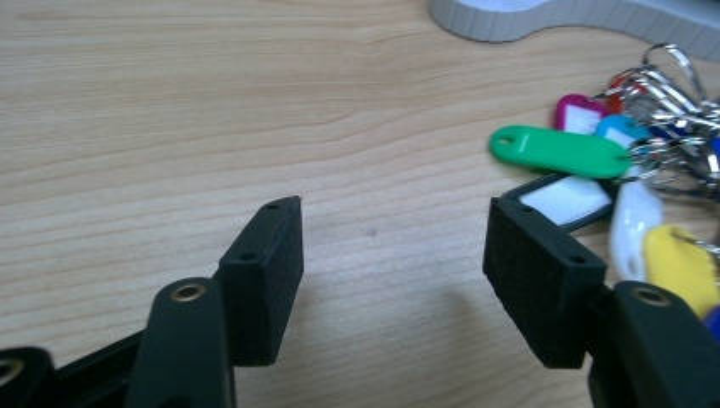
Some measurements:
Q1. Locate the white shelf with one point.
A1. white shelf not visible

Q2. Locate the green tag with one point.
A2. column 557, row 152

